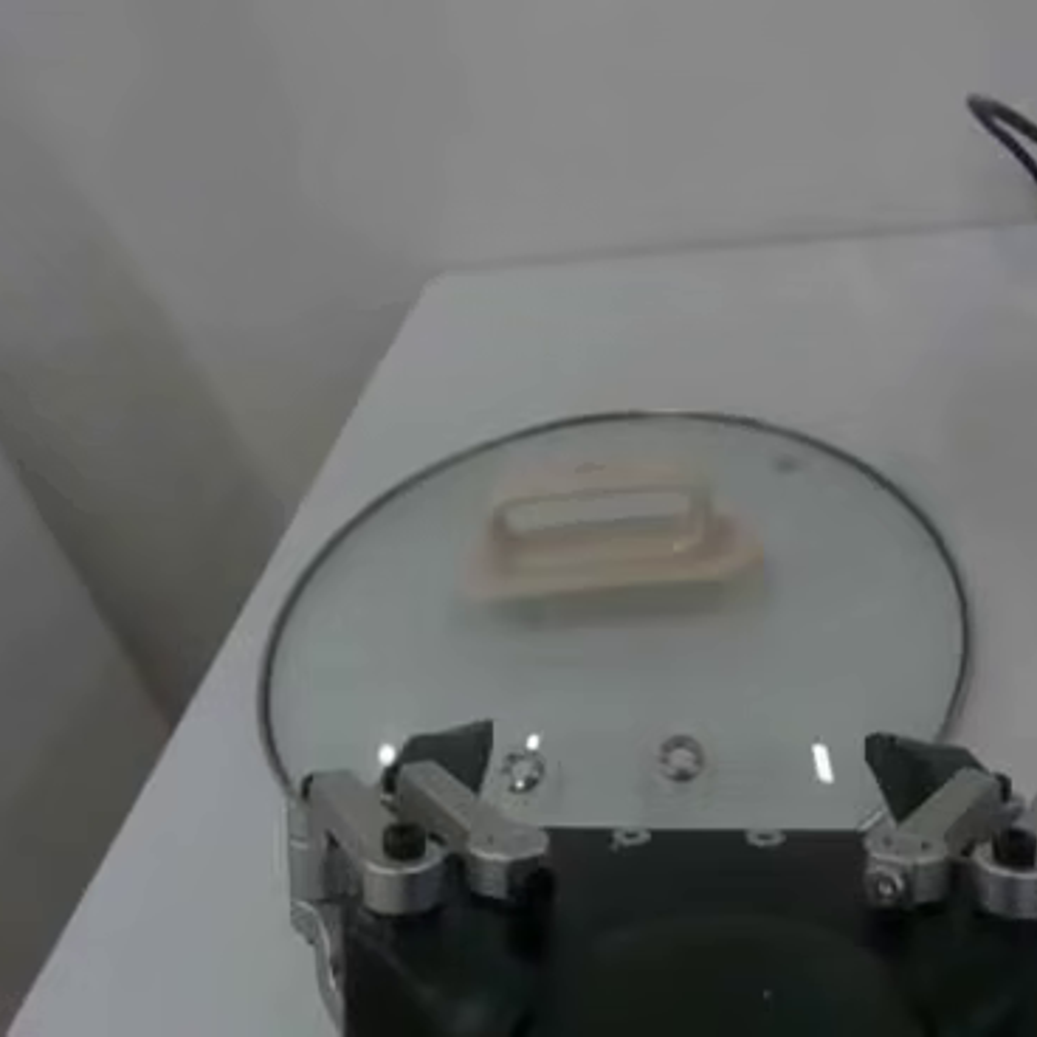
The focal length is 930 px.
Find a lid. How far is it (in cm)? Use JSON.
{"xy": [624, 626], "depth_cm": 37.0}
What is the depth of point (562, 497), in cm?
34.1
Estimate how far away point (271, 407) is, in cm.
75.2
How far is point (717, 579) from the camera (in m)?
0.39
